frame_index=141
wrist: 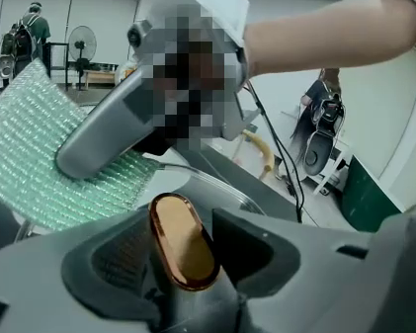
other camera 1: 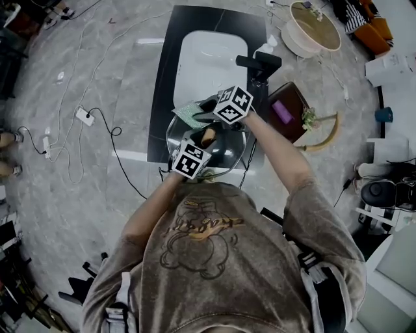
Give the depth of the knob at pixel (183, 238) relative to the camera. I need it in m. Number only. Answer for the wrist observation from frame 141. 0.077
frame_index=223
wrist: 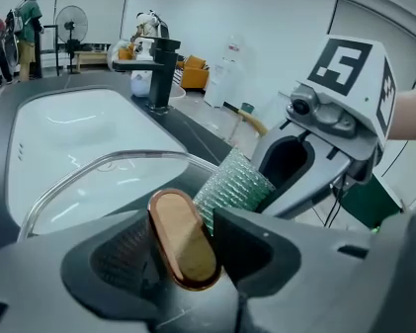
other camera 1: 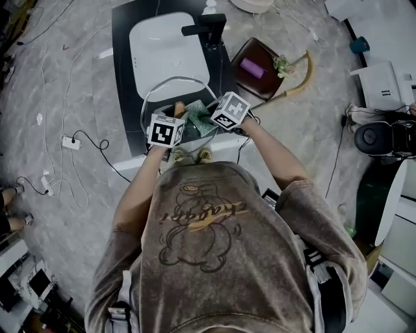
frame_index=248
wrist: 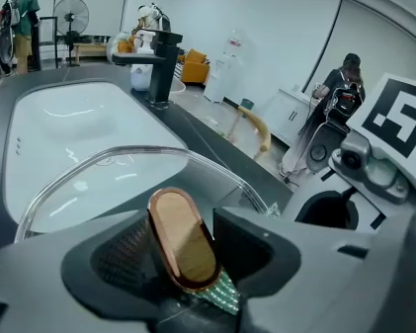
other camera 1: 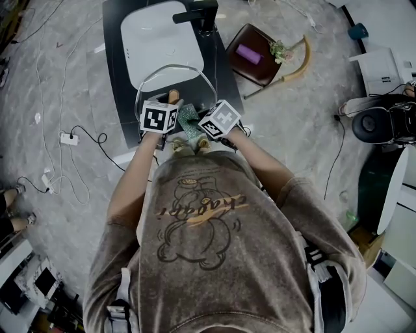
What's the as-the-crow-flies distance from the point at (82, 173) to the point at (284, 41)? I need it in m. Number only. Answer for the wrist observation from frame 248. 2.990
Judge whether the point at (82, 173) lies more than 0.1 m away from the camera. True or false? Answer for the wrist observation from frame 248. True
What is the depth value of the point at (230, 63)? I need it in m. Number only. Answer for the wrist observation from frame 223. 2.218
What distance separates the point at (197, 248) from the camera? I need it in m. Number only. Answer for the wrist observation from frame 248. 0.111
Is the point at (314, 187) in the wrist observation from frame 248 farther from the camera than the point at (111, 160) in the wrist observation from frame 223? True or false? False
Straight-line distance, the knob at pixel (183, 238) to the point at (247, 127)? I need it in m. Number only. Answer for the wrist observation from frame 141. 2.828
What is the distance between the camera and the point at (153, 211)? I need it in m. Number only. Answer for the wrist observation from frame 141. 0.081
